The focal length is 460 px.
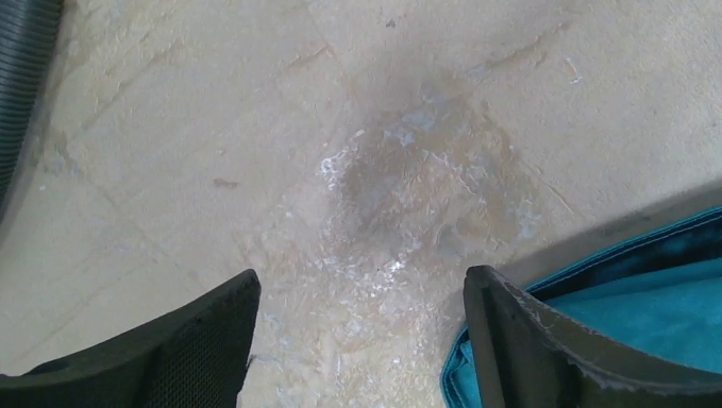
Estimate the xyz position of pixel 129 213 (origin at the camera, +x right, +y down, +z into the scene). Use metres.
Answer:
(-0.116, 0.004, 0.237)

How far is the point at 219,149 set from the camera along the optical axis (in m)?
0.216

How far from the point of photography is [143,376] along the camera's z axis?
81 mm

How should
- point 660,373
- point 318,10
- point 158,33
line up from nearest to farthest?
point 660,373
point 318,10
point 158,33

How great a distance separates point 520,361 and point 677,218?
0.110 metres

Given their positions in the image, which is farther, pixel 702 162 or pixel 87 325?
pixel 87 325

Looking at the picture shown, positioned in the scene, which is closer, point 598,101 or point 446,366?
point 598,101

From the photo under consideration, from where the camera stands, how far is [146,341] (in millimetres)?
91

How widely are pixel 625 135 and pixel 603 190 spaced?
0.074 feet

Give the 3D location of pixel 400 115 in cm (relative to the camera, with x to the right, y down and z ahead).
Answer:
(1.7, -3.7, 18.9)

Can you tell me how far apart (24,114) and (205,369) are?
0.192m

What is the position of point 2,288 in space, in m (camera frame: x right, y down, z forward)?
(-0.201, 0.048, 0.271)

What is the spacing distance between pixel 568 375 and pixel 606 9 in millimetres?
143

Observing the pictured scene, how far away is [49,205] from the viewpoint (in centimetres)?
25.0

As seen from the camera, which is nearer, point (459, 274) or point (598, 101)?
point (598, 101)

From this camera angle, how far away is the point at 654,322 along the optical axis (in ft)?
0.531

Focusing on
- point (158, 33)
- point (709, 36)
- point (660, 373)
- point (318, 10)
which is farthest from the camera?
point (158, 33)

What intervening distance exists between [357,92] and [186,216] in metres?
0.104

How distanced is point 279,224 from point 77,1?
0.467ft

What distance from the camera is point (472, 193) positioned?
0.187 metres

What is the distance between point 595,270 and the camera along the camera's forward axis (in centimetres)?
17.5

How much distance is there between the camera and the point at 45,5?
21.5cm

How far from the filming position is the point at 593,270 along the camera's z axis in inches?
6.89
